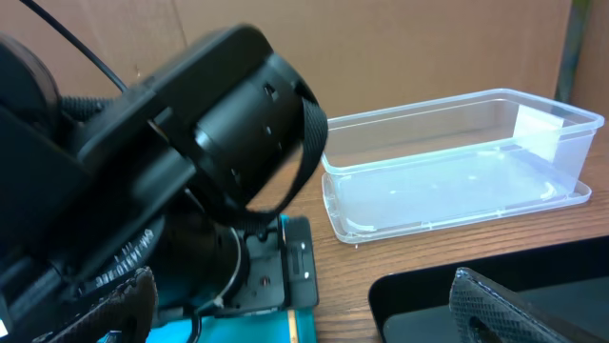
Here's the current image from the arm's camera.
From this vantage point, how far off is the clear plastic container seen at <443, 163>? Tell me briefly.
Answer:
The range from the camera to the clear plastic container seen at <443, 163> is 33.8 centimeters.
